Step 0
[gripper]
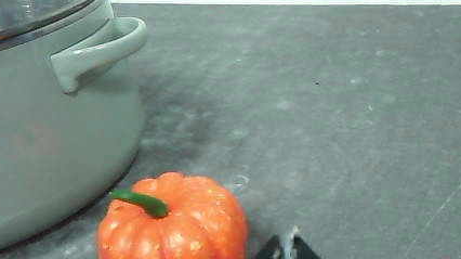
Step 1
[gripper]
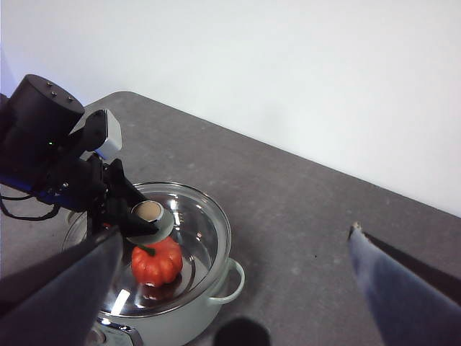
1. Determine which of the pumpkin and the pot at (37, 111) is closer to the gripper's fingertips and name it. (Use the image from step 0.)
the pumpkin
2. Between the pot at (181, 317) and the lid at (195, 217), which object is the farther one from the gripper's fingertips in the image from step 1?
the lid
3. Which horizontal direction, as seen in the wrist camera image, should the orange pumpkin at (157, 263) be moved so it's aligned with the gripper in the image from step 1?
right
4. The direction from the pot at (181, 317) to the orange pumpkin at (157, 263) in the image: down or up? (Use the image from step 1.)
up
